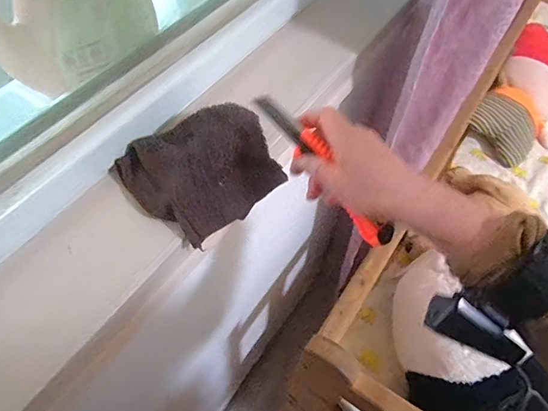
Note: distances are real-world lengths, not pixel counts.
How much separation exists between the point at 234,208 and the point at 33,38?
26.9 centimetres

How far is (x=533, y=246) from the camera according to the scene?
0.30 meters

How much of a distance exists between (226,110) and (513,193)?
845mm

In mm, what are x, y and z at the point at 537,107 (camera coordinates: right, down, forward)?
(777, -288, 1308)

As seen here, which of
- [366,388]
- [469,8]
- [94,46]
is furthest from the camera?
[366,388]

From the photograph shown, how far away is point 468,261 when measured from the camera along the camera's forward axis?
1.052 feet

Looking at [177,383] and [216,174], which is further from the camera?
[177,383]

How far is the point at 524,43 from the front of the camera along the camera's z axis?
1273mm

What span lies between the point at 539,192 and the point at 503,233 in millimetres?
1035

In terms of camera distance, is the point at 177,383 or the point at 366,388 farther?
the point at 177,383

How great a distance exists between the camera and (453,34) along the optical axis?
0.56m

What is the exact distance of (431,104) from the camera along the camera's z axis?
0.64 meters

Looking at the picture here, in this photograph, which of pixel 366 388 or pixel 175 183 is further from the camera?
pixel 366 388

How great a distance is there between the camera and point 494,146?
1.23m

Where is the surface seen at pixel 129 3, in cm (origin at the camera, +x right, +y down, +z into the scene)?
(-15.5, -21.5, 46.2)

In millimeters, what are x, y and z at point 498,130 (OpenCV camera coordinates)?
(616, -206, 1216)

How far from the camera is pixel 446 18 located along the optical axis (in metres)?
0.54

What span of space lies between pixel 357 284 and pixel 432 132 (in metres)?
0.28

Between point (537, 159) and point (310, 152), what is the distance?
1162mm

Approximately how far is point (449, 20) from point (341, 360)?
480 mm

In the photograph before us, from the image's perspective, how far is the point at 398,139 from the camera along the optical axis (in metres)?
0.70

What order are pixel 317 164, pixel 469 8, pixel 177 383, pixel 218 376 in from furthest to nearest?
pixel 218 376, pixel 177 383, pixel 469 8, pixel 317 164

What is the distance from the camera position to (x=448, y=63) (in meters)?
0.59
